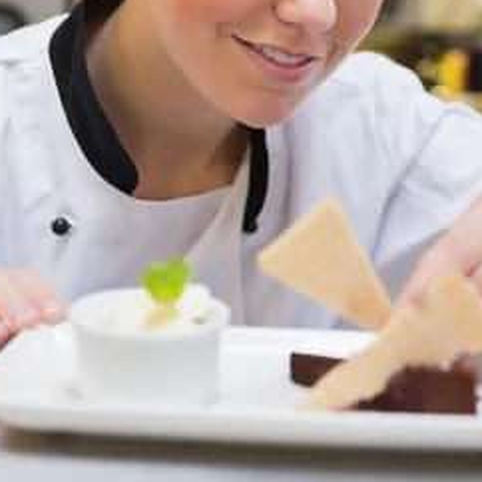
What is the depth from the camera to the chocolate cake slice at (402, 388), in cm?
59.1
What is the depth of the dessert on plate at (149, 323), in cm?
59.0
